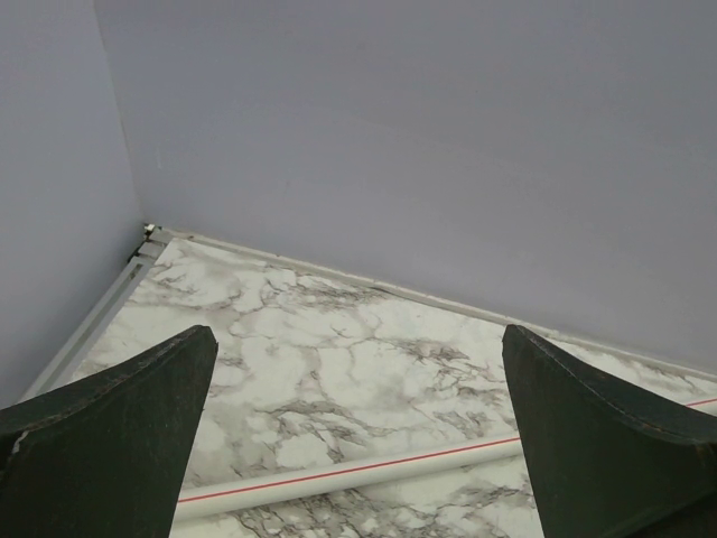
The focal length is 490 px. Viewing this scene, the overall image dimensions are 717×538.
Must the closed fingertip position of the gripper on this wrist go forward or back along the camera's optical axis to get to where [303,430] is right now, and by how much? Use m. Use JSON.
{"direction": "forward", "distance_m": 0.361}

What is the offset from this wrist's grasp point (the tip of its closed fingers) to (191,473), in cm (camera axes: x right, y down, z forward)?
(-16.1, 17.6, 31.9)

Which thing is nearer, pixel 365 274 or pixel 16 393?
pixel 16 393

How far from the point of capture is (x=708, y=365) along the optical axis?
65.0cm

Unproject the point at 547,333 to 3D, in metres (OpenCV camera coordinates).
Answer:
(0.262, 0.089, 0.657)

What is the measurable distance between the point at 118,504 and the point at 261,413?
44.1 cm

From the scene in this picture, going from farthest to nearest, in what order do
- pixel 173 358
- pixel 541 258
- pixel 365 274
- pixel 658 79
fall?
pixel 365 274 → pixel 541 258 → pixel 658 79 → pixel 173 358

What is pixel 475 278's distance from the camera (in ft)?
2.115

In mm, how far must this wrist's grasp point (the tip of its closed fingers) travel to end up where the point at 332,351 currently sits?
439

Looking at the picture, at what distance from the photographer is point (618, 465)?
78 mm

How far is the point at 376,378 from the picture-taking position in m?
0.564

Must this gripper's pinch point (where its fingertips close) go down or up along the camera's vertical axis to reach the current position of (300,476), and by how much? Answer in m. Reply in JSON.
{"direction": "down", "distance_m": 0.179}

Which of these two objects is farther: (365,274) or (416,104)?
(365,274)

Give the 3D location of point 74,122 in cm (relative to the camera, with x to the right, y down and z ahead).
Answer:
(-29.5, -15.2, 51.5)

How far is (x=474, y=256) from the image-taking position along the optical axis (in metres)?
0.621

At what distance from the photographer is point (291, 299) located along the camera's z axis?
2.045 feet

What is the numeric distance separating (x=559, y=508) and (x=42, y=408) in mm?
104

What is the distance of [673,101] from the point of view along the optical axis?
433 millimetres

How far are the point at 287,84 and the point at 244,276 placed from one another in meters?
0.247

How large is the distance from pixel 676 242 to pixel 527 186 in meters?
0.187

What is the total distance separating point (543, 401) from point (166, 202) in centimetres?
67.2

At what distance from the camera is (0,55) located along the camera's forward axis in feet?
1.338

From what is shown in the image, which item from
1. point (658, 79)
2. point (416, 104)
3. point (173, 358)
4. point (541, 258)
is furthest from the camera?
point (541, 258)

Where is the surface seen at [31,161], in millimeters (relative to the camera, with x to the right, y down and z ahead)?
(-311, -102, 472)

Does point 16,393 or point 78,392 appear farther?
point 16,393

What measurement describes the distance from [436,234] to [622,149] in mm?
232

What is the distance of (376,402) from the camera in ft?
1.780
